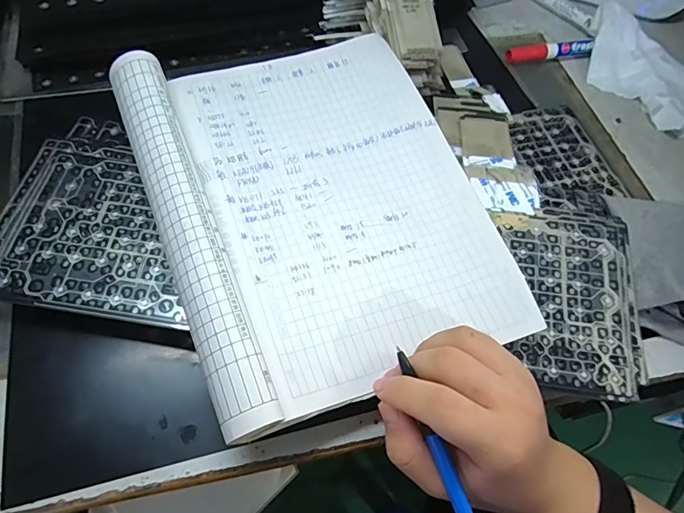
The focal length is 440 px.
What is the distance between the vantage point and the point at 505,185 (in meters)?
0.354

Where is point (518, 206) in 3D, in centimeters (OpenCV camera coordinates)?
(13.3, -3.8, 34.5)

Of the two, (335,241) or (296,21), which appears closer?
(335,241)

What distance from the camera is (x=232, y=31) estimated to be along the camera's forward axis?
1.456 ft

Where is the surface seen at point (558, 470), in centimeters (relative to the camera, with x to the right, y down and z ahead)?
(12.5, 12.4, 26.5)

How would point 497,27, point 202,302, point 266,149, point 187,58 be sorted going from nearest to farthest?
1. point 202,302
2. point 266,149
3. point 187,58
4. point 497,27

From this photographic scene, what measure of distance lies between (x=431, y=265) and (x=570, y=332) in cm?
10.3

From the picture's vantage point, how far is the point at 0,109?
395 millimetres

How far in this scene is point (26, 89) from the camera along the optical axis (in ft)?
1.334

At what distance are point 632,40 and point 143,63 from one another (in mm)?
513

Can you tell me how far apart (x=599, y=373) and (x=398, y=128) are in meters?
0.227

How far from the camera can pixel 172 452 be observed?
0.272 meters

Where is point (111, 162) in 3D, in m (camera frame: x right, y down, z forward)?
(-0.181, -0.074, 0.339)

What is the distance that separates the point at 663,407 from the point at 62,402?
0.965m

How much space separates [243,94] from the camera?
369 millimetres

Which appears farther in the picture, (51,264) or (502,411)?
(51,264)

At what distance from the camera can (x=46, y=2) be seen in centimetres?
38.8

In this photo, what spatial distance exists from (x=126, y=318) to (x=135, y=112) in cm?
14.7

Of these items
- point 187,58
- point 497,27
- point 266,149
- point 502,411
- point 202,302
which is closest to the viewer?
point 502,411

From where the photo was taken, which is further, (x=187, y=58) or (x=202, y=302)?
(x=187, y=58)

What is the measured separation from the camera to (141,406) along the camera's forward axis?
0.925ft

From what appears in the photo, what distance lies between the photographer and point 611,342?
12.27 inches

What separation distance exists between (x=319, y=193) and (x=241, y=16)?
0.776 ft
